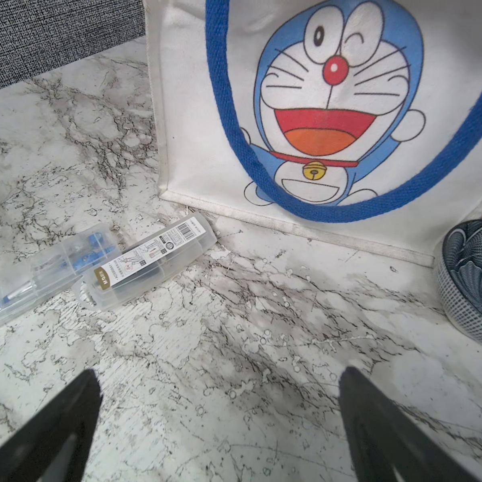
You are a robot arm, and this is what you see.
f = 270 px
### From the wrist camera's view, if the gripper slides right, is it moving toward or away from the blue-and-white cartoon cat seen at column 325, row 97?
toward

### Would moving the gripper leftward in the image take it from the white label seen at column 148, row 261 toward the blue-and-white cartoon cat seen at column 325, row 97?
no

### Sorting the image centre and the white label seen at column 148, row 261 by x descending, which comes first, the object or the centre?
the centre

